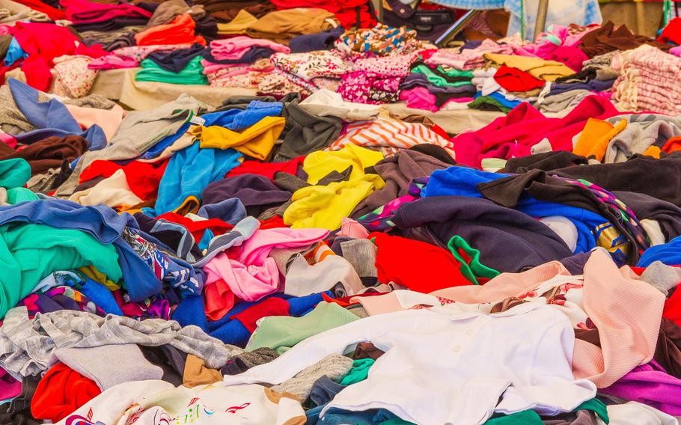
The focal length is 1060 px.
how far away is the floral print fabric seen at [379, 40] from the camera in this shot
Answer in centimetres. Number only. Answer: 486
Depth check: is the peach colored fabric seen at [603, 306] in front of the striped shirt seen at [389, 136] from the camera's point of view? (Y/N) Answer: Y.
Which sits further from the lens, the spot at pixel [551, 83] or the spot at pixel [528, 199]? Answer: spot at pixel [551, 83]
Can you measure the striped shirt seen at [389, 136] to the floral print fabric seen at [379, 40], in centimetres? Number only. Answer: 121
